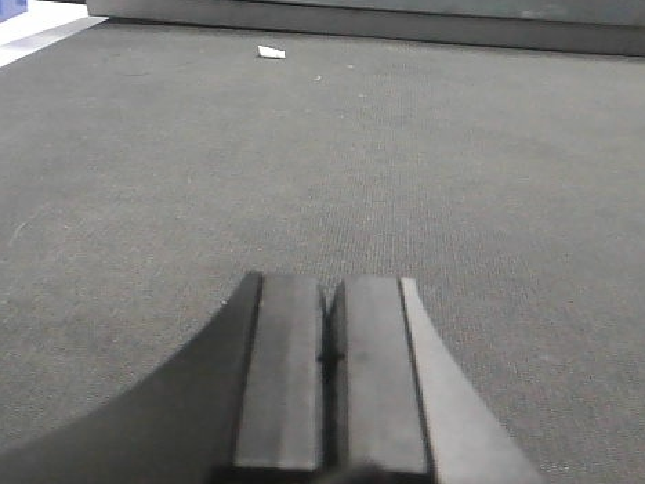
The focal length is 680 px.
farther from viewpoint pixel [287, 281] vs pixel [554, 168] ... Pixel [554, 168]
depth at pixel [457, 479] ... 2.9 inches
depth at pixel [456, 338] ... 13.9 inches
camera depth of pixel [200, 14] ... 37.6 inches
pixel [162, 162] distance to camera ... 21.0 inches
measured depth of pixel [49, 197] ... 18.5 inches
